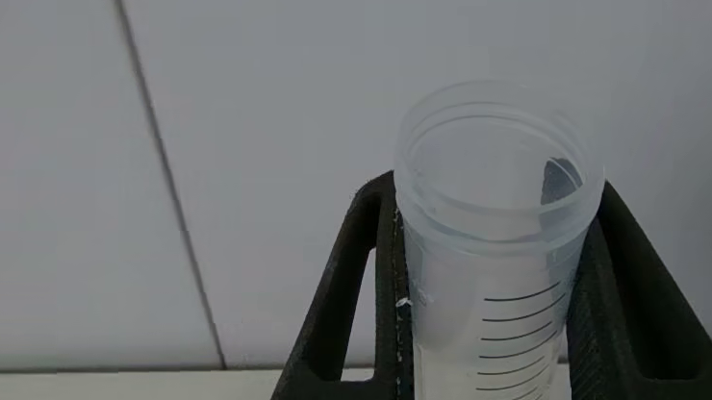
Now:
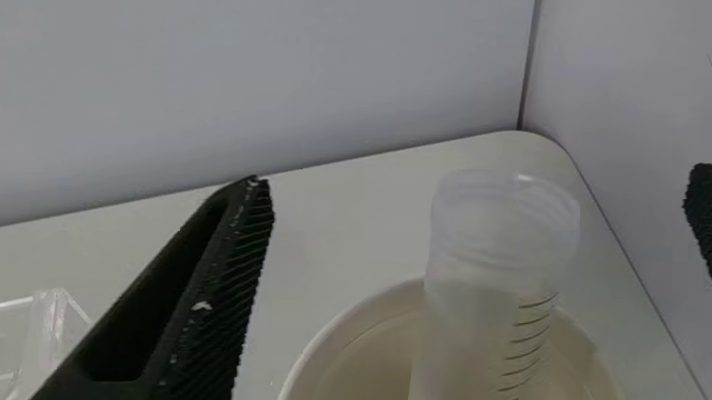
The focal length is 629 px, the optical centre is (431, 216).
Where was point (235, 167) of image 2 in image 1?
[547, 352]
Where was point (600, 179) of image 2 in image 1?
out of view
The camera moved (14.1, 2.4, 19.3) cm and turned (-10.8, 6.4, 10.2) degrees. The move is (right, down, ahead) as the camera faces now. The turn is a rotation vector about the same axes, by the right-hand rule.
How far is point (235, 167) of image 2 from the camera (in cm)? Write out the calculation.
Match in image 1: (547, 352)
Lens distortion: small
Without the rotation = (547, 352) rotated by (10.8, -6.4, -10.2) degrees = (485, 215)
Shift in x = 485 − 235 = 250 px
Pixels from centre = 485 − 431 = 54 px
Depth = (focal length × move right − pixels from centre × move ahead) / shift = (629 × 14.1 − 54 × 19.3) / 250 = (8868.9 − 1042.2) / 250 = 7826.7 / 250 = 31.3 cm
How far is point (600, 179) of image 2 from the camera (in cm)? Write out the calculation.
Match in image 1: out of view, so can't triangulate
Depth ≈ 27.3 cm
